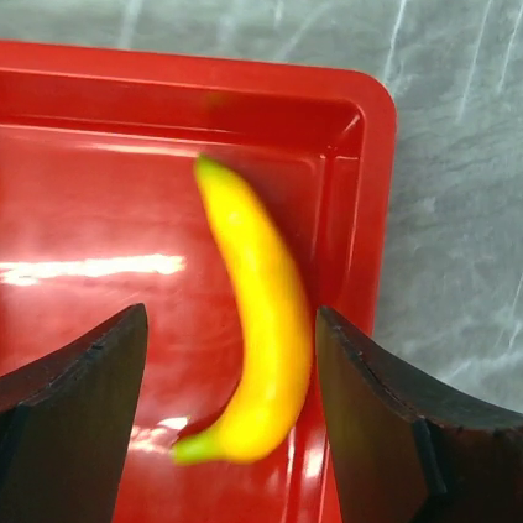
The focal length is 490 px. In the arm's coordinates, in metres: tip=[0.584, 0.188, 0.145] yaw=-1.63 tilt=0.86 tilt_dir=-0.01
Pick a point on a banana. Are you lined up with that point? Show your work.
Banana: at (259, 416)
Spot straight below the gripper: (247, 294)
Offset right in the image ≈ 0.006 m
Offset up in the image ≈ -0.060 m
Image right, in the arm's axes = (cos(yaw), sin(yaw)) = (cos(-1.63), sin(-1.63)) = (-0.059, -0.998)
Image up, in the arm's axes = (-sin(yaw), cos(yaw)) = (0.998, -0.059)
Move = offset right × image right + offset up × image up = 0.006 × (-0.059, -0.998) + (-0.060) × (0.998, -0.059) = (-0.060, -0.002) m
New position = tip + move = (0.584, 0.188) + (-0.060, -0.002) = (0.524, 0.186) m
Distance to move = √((-0.060)² + (-0.002)²) = 0.060 m
Lined up (within 0.02 m)? 0.060 ≥ 0.02, so no
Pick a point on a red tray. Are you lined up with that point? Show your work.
Red tray: at (67, 146)
Spot straight below the gripper: (247, 294)
Offset right in the image ≈ -0.102 m
Offset up in the image ≈ 0.079 m
Image right, in the arm's axes = (cos(yaw), sin(yaw)) = (cos(-1.63), sin(-1.63)) = (-0.059, -0.998)
Image up, in the arm's axes = (-sin(yaw), cos(yaw)) = (0.998, -0.059)
Move = offset right × image right + offset up × image up = -0.102 × (-0.059, -0.998) + 0.079 × (0.998, -0.059) = (0.085, 0.097) m
New position = tip + move = (0.584, 0.188) + (0.085, 0.097) = (0.669, 0.285) m
Distance to move = √(0.085² + 0.097²) = 0.129 m
Lined up (within 0.02 m)? 0.129 ≥ 0.02, so no
